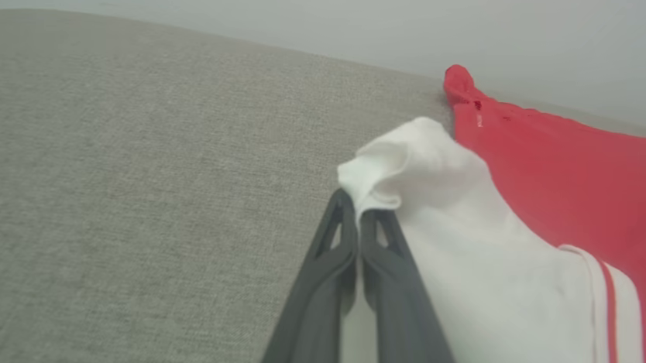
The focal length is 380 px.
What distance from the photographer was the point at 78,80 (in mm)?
276

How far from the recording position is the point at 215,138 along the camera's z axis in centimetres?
24.2

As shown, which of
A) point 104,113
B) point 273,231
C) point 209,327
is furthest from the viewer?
point 104,113

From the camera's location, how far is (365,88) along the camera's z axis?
12.67 inches

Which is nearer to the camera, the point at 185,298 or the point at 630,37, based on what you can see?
the point at 185,298

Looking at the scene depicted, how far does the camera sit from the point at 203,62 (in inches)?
12.62

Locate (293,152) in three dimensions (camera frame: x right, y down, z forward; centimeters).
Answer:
(-1.8, -1.8, 24.0)

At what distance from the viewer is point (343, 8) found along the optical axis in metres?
0.507

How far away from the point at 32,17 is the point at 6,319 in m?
0.318

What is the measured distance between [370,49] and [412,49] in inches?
2.37

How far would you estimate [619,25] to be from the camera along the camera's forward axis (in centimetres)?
46.0

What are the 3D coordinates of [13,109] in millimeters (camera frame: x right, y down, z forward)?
(-184, -43, 243)

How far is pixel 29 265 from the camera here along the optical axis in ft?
0.553

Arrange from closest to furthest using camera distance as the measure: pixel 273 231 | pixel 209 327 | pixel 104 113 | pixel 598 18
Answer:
pixel 209 327 < pixel 273 231 < pixel 104 113 < pixel 598 18

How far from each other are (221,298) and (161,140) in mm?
113

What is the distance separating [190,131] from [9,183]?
8.9 centimetres

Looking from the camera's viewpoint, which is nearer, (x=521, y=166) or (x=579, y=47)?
(x=521, y=166)

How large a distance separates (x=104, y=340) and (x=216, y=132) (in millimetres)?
131

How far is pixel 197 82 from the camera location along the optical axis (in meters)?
0.293

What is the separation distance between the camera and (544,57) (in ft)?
1.661

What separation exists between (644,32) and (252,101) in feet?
1.811

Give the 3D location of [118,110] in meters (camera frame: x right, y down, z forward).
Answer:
(-0.128, -0.045, 0.253)

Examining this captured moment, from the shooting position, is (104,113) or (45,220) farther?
(104,113)
